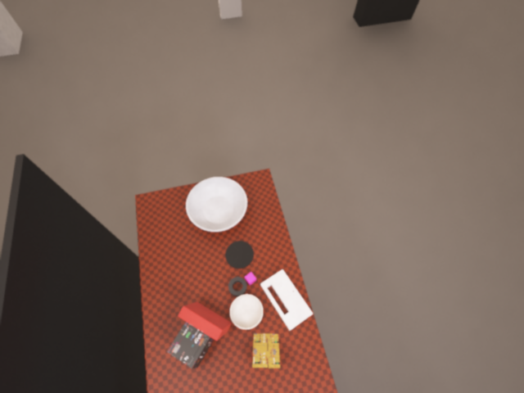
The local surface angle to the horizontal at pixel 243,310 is 1 degree.
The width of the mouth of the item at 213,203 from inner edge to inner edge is 20 cm.
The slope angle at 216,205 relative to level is 0 degrees.
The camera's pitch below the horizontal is 62 degrees.
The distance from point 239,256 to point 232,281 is 9 cm.
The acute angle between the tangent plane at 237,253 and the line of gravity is 90 degrees.
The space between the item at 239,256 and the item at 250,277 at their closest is 3 cm.
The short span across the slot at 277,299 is 2 cm.
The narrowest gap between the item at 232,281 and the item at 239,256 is 3 cm.
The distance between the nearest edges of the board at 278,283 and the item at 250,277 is 2 cm.
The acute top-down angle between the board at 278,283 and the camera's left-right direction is 57 degrees.
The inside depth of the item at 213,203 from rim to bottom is 5 cm.
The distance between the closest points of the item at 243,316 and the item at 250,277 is 3 cm.
